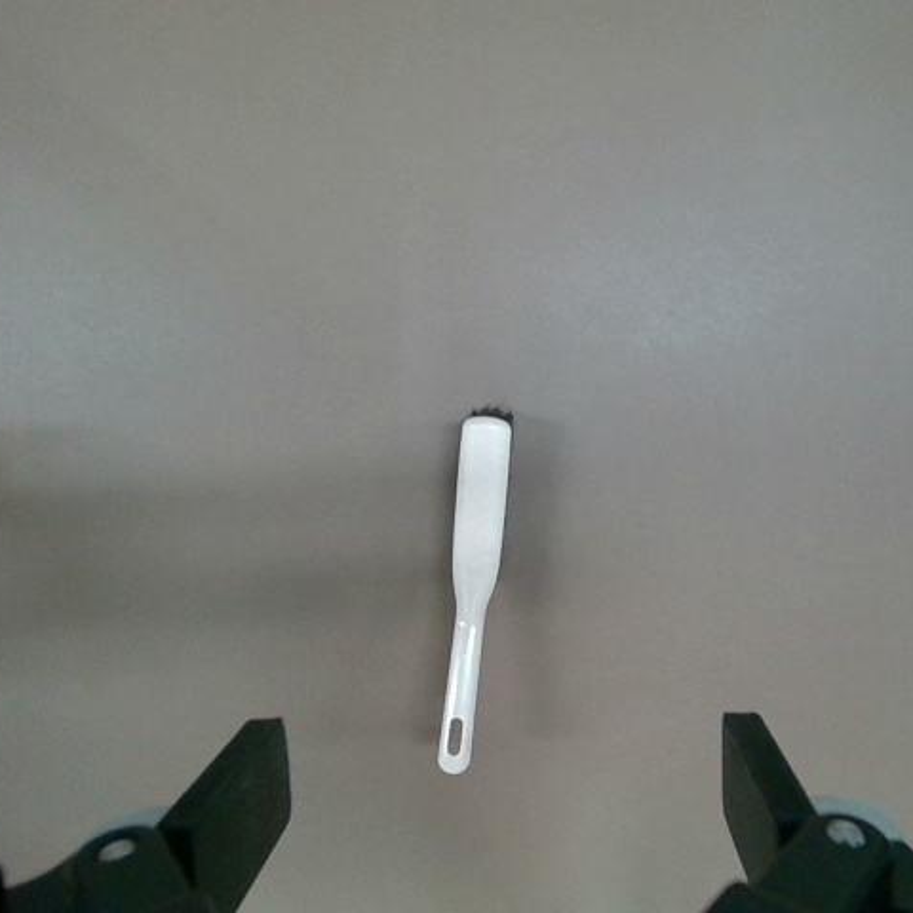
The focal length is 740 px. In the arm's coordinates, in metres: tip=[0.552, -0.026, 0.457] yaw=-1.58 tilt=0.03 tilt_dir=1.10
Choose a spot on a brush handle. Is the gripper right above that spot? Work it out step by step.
Brush handle: pixel (466, 636)
Going straight down, the gripper lands at: (549, 473)
Error right in the image ≈ -0.067 m
Error up in the image ≈ -0.127 m
Image right, in the arm's axes = (cos(yaw), sin(yaw)) = (cos(-1.58), sin(-1.58)) = (-0.009, -1.000)
Image up, in the arm's axes = (-sin(yaw), cos(yaw)) = (1.000, -0.009)
Move = error right × image right + error up × image up = -0.067 × (-0.009, -1.000) + (-0.127) × (1.000, -0.009) = (-0.126, 0.068) m
New position = tip + move = (0.552, -0.026) + (-0.126, 0.068) = (0.426, 0.042) m
Distance to move = √((-0.126)² + 0.068²) = 0.143 m
Lined up (within 0.02 m)? 0.143 ≥ 0.02, so no
